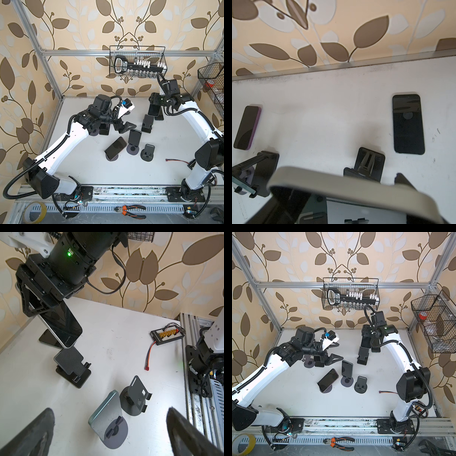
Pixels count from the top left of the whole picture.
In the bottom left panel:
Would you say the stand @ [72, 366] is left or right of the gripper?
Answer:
left
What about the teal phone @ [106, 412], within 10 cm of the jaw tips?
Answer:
no
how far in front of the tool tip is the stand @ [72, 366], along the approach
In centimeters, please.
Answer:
24.4 cm
